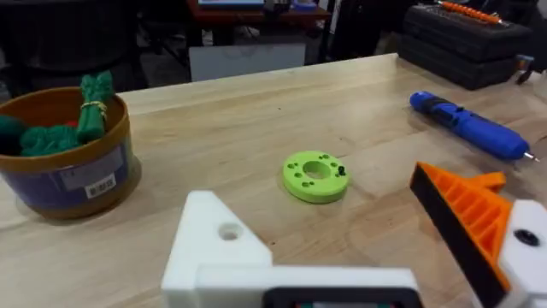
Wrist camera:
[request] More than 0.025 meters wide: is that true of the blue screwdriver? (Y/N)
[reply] Y.
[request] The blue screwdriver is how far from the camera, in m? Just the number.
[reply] 0.519
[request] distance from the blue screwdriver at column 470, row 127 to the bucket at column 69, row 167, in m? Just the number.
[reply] 0.573
